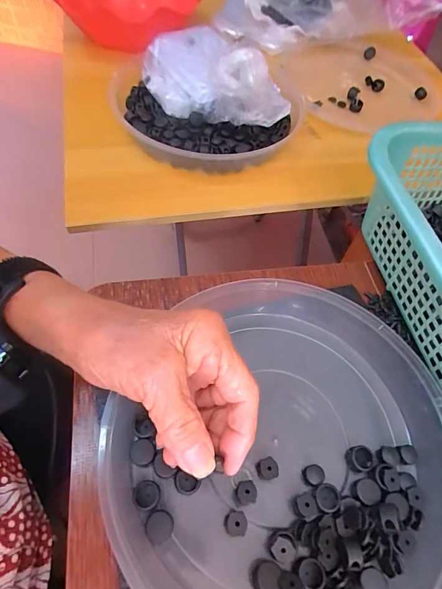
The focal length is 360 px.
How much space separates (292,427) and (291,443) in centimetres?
1.2

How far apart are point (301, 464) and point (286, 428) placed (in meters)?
0.026

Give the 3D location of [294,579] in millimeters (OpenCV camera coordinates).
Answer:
(44, 169, 213)

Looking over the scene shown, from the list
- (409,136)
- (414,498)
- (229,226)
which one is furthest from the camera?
(229,226)

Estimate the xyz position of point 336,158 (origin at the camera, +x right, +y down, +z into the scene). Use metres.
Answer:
(0.147, -0.173, 0.458)

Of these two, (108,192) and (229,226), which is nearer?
(108,192)

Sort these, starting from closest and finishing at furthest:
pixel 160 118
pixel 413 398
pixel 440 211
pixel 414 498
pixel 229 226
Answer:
pixel 414 498
pixel 413 398
pixel 440 211
pixel 160 118
pixel 229 226

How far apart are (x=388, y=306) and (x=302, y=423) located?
5.95 inches

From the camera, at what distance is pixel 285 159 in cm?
44.6

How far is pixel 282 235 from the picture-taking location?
110.2cm

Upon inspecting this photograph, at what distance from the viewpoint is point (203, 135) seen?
0.433 metres

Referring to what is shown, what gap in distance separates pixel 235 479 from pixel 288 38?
2.156 feet

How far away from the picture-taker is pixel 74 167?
0.430 m

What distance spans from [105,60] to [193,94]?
214 millimetres

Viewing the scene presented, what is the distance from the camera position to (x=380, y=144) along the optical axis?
0.313m

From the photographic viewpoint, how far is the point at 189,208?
1.259ft

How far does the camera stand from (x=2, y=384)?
0.212m

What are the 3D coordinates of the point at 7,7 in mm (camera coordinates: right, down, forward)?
(-786, -1059, 1325)

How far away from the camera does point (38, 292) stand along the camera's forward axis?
0.210 metres

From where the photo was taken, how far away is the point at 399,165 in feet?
1.174

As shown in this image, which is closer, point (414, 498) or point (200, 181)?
point (414, 498)

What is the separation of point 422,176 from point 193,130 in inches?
10.34

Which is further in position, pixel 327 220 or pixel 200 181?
pixel 327 220
